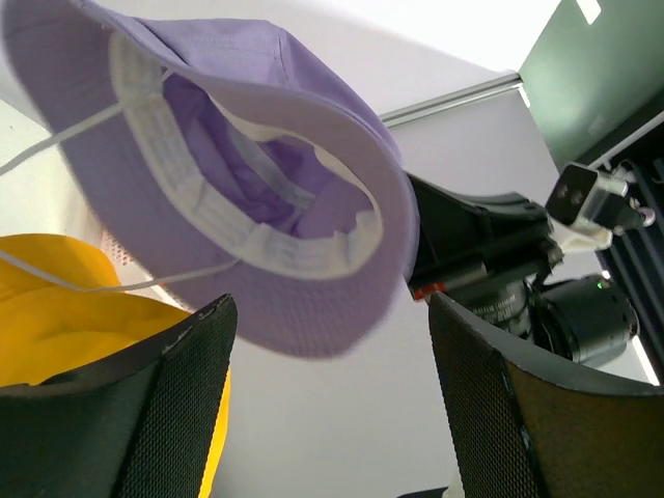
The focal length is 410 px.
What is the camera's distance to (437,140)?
0.965 meters

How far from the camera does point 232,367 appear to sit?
0.888 meters

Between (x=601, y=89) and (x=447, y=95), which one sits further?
(x=601, y=89)

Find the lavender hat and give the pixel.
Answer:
(260, 187)

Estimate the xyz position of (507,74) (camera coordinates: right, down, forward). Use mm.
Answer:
(424, -438, 989)

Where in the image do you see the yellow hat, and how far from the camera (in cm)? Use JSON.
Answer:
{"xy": [62, 312], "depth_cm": 23.0}

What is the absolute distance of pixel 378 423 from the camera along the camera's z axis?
850 millimetres

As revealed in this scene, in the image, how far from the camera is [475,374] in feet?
0.328

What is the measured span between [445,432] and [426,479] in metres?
0.103

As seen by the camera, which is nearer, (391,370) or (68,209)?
(68,209)

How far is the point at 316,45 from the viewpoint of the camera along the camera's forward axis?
2.258 feet

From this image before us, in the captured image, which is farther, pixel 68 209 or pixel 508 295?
pixel 68 209

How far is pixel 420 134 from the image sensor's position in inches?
38.14

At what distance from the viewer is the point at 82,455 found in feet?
0.200

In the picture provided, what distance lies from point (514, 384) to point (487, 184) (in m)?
0.939

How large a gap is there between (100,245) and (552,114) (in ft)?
7.544

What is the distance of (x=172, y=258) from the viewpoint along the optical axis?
0.250 meters

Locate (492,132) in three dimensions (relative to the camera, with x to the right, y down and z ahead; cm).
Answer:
(37.7, -28.9, 97.0)

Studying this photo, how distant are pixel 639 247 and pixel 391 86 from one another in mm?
2167
